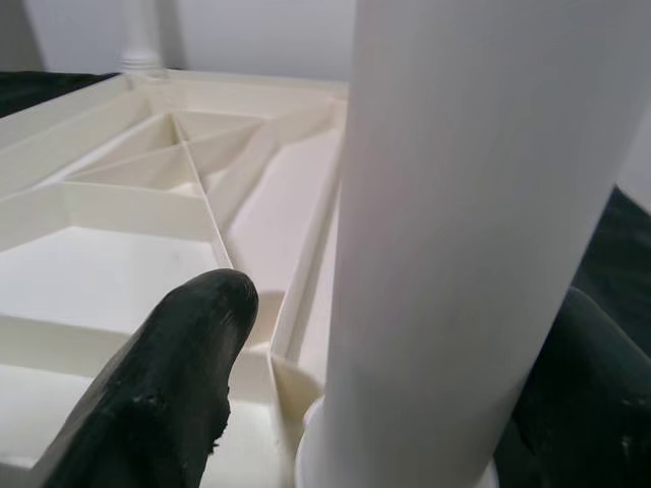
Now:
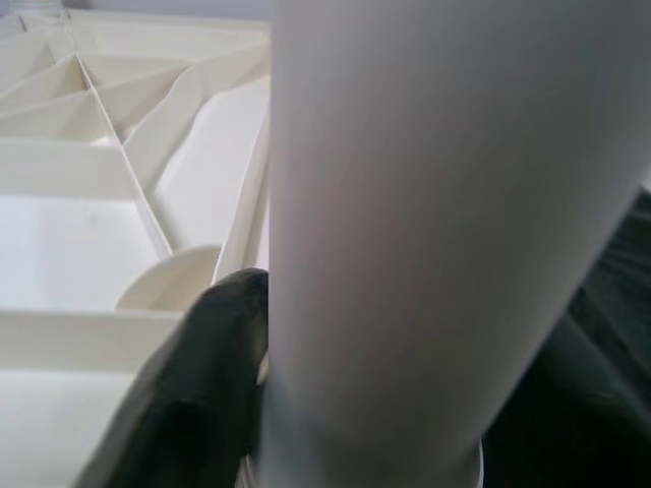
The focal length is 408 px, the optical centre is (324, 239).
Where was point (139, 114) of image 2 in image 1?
[219, 164]
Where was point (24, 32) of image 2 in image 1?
[129, 91]
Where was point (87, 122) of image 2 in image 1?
[176, 171]
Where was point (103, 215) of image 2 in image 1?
[184, 252]
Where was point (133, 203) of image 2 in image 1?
[209, 244]
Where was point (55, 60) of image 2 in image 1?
[152, 116]
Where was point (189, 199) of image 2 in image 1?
[257, 242]
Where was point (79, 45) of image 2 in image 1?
[173, 103]
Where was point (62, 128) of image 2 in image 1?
[156, 176]
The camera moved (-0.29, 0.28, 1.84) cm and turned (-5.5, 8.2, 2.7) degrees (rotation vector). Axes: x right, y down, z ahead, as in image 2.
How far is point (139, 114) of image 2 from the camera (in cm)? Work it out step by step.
In image 1: (219, 164)
Lens distortion: small
With the camera's turn undone = (219, 164) rotated by (5.5, -8.2, -2.7) degrees = (146, 125)
Disparity in y = 125 - 114 = 11 px
Pixels from centre = 125 - 239 = -114 px
Depth = (focal length * move down - pixels from centre * move ahead) / disparity = (408 * 0.28 - (-114) * 1.84) / 11 = (114.24 - (-209.76)) / 11 = 324 / 11 = 29.5 cm
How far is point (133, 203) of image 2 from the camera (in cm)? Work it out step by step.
In image 1: (209, 244)
Lens distortion: small
With the camera's turn undone = (209, 244) rotated by (5.5, -8.2, -2.7) degrees = (142, 211)
Disparity in x = 142 - 133 = 9 px, too small to triangulate
Depth ~ 21.7 cm
